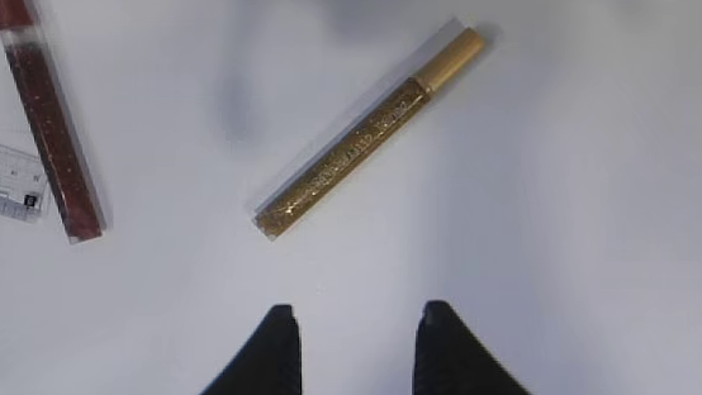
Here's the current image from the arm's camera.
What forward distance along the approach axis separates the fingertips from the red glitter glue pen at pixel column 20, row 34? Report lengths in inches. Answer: Roughly 7.2 inches
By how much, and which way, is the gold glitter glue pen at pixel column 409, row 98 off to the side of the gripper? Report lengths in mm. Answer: Right 28 millimeters
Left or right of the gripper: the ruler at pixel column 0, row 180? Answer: Left
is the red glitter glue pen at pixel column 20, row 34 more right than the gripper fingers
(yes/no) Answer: No
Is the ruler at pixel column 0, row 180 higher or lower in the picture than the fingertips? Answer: Higher
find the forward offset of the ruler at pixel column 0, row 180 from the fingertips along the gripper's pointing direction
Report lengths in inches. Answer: Roughly 6.8 inches
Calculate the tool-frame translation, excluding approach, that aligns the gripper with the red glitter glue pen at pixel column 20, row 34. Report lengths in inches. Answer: Left 5.6 inches / up 0.9 inches
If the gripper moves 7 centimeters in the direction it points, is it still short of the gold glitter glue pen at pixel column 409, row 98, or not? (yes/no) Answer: Yes
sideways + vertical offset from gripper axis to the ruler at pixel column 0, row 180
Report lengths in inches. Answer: Left 6.4 inches / down 1.7 inches
